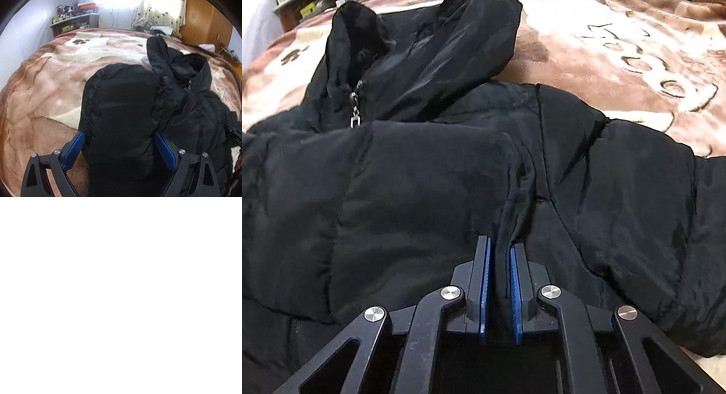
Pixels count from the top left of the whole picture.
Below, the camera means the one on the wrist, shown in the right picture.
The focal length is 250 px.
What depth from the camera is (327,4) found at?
987 mm

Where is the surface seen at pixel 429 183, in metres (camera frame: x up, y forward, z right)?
(0.007, 0.132, -0.029)

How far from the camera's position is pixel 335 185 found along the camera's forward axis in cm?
13.1

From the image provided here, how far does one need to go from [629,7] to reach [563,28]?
39.8 cm

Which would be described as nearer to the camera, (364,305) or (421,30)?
(364,305)

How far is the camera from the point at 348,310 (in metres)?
0.11

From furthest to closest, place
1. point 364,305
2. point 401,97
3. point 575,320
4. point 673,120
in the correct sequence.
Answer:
point 673,120 > point 401,97 > point 364,305 > point 575,320

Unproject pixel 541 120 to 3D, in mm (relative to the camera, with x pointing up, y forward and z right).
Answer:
(56, 171, 41)

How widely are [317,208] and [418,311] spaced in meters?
0.10

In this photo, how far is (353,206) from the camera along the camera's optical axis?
4.99 inches

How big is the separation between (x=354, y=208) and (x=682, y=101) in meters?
0.40

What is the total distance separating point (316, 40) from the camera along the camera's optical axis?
0.50 meters

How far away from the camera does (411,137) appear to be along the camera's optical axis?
14.4 cm

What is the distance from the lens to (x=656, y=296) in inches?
3.99

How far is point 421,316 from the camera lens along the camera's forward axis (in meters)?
0.07

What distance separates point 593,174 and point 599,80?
191mm

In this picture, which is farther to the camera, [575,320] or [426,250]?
[426,250]
